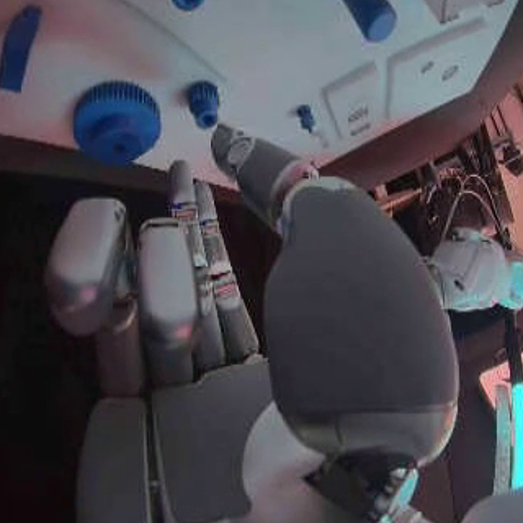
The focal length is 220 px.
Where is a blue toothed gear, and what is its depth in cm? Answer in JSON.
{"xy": [115, 123], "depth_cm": 11.3}
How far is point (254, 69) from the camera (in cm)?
13.8
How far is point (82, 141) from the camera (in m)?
0.115
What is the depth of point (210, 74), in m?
0.131
